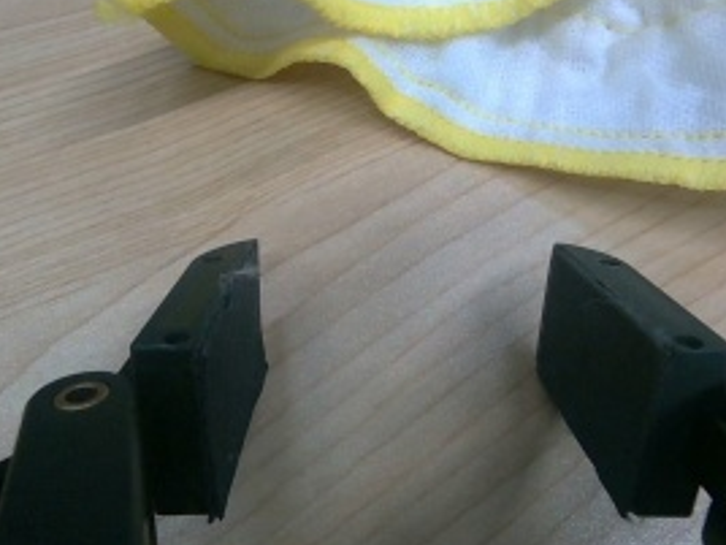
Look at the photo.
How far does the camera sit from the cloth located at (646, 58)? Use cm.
13.0 centimetres

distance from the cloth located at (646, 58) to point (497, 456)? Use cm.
9.3 centimetres

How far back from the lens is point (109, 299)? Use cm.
11.2 centimetres

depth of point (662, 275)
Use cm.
11.8 centimetres

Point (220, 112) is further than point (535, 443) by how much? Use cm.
3.5 centimetres

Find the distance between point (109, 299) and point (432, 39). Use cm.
8.8 centimetres

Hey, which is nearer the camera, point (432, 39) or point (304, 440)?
point (304, 440)

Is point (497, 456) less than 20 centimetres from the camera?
yep

